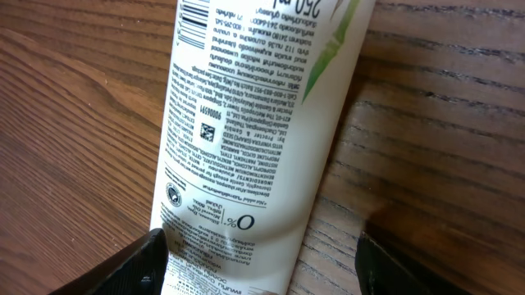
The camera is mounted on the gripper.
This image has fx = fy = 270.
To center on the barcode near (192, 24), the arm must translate left.
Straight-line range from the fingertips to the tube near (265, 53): 66 millimeters.
